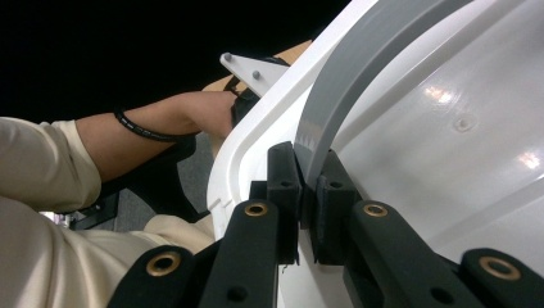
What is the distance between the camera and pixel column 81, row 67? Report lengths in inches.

Pixel column 81, row 67 sits about 18.1 inches away.

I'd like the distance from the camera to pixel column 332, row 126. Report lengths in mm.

It's 81 millimetres away.

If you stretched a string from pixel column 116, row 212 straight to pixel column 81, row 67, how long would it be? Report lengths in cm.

I'd say 97.4 centimetres.

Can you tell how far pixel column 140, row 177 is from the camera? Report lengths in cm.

The camera is 45.8 centimetres from pixel column 140, row 177.

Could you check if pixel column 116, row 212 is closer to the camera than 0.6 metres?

no

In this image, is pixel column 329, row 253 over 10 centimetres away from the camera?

no

